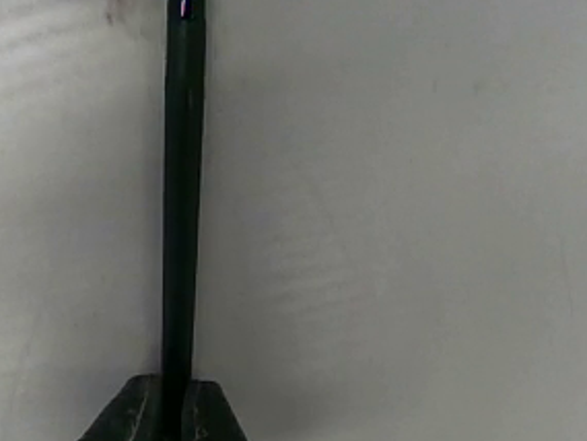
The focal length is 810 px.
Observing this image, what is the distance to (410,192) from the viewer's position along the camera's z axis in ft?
0.453

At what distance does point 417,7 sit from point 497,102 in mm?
20

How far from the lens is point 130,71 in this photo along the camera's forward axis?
125 millimetres

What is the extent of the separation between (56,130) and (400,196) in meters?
0.057

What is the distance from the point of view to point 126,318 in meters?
0.137

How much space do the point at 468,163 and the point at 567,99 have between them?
0.72 inches

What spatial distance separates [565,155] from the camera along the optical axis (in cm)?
14.0

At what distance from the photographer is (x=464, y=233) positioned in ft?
0.465

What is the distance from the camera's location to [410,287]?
0.470 feet

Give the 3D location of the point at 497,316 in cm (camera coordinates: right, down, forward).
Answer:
(3.6, 1.7, 14.8)

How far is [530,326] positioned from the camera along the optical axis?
14.9 centimetres

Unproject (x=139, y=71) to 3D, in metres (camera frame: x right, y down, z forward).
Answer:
(-0.024, -0.023, 0.125)

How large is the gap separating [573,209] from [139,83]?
3.00 inches

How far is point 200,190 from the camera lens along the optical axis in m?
0.132

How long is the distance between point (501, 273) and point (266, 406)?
48 mm

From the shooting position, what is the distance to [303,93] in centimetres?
13.1

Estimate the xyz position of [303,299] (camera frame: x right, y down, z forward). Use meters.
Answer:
(0.002, 0.014, 0.141)

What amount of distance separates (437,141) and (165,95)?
45mm
